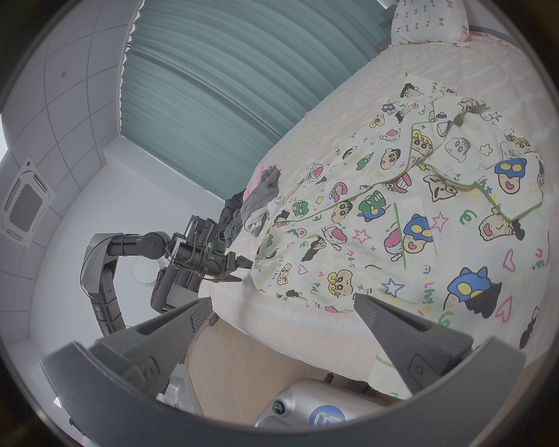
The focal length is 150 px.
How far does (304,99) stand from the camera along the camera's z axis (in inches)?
47.27

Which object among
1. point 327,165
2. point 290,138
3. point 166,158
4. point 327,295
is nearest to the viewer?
point 327,295

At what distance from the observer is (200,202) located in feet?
8.295

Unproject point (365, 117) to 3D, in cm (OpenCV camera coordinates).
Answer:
(25.2, -31.3, 34.7)

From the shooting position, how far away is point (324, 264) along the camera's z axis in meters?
0.238

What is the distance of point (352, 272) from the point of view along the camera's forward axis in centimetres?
19.0

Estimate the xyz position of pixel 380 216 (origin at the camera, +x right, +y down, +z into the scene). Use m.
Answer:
(0.146, -0.011, 0.194)

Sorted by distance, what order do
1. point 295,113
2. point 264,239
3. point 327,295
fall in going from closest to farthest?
1. point 327,295
2. point 264,239
3. point 295,113

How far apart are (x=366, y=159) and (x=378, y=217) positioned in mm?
153

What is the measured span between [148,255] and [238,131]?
179.6 centimetres

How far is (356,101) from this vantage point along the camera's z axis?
0.448 meters

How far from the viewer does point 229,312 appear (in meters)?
0.428

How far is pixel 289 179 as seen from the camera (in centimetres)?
57.0

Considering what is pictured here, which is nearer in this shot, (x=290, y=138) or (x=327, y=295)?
(x=327, y=295)

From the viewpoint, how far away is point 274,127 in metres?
1.501

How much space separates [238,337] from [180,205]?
2.253 metres

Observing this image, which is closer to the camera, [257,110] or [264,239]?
[264,239]

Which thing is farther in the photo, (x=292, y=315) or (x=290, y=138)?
(x=290, y=138)

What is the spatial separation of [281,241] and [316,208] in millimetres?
128

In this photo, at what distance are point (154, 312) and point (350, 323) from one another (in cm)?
264.8

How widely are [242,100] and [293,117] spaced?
0.570 m

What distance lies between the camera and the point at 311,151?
547 mm

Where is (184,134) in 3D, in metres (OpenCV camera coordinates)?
(-1.341, -1.250, 1.707)
